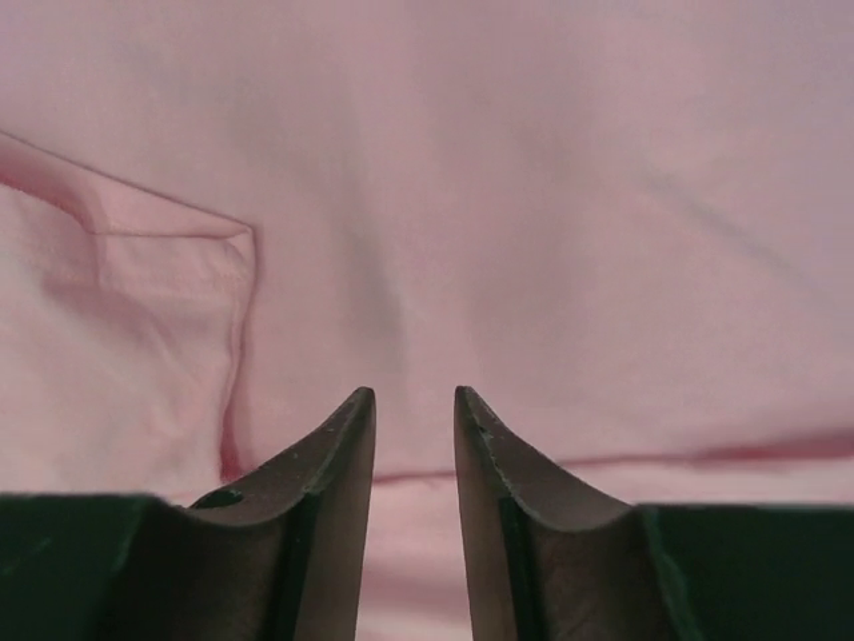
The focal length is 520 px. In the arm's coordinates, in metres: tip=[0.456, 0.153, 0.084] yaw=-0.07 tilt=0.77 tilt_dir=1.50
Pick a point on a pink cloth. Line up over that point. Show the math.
Pink cloth: pixel (574, 210)
Spot straight below the gripper: (414, 360)
Offset right in the picture ≈ 0.062 m
Offset up in the picture ≈ 0.059 m
Picture right, in the arm's axes = (cos(yaw), sin(yaw)) = (cos(-0.07), sin(-0.07)) = (0.998, -0.070)
Picture up, in the arm's axes = (-sin(yaw), cos(yaw)) = (0.070, 0.998)
Move = offset right × picture right + offset up × picture up = 0.062 × (0.998, -0.070) + 0.059 × (0.070, 0.998) = (0.066, 0.055) m
New position = tip + move = (0.456, 0.153) + (0.066, 0.055) = (0.522, 0.208) m
Distance to move = √(0.066² + 0.055²) = 0.086 m
Lined up already (within 0.02 m)? 0.086 ≥ 0.02, so no
